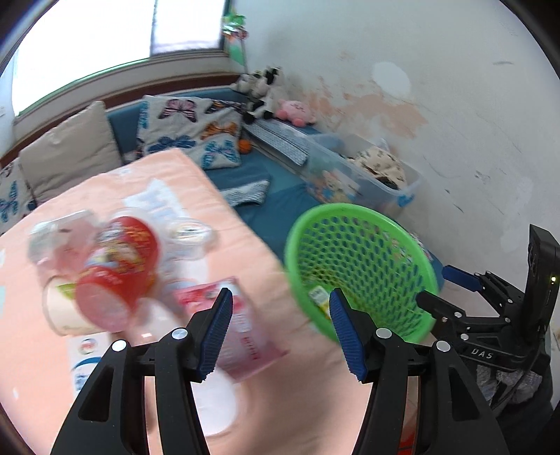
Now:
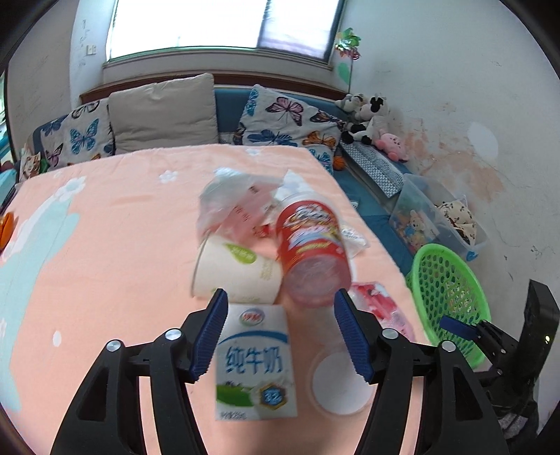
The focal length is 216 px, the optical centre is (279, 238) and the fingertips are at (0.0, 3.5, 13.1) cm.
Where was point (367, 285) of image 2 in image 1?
[210, 285]
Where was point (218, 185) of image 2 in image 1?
[35, 240]
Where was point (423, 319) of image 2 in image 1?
[305, 305]
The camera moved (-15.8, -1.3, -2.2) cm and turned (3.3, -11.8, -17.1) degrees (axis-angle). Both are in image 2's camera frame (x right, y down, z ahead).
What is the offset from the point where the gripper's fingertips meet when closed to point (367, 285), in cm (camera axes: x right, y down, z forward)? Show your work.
Match in image 1: (210, 285)
Lens distortion: too large to triangulate
Depth ≈ 25.9 cm
Right of the camera ≈ 11.4 cm
Down from the camera ≈ 6.1 cm
Offset = (right, down, depth) - fingertips = (11.4, 6.1, 25.9) - (0.0, 3.5, 13.1) = (11.4, 2.6, 12.8) cm
Is that point where the fingertips would close? no
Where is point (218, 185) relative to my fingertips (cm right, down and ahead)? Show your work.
Match in image 1: (35, 240)
Lens distortion: too large to triangulate
Depth ≈ 17.7 cm
Right of the camera ≈ -5.3 cm
Down from the camera ≈ -4.6 cm
Offset = (right, down, depth) - fingertips = (-5.3, -4.6, 17.7) - (0.0, 3.5, 13.1) = (-5.3, -8.1, 4.6) cm
Is that point where the fingertips would close? no
